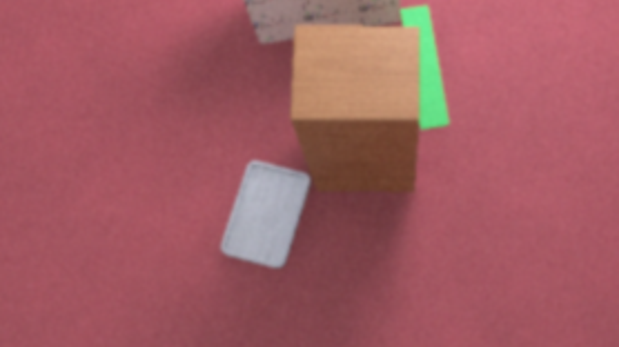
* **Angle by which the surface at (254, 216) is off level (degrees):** 0
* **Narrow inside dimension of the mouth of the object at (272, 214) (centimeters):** 5.9
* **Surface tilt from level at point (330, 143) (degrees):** 90
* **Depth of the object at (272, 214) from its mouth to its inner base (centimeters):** 0.8
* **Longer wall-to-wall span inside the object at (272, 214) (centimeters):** 9.2
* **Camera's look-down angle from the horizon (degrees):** 75
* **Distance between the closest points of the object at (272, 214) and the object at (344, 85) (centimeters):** 0.8
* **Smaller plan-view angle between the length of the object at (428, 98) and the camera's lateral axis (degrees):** 83
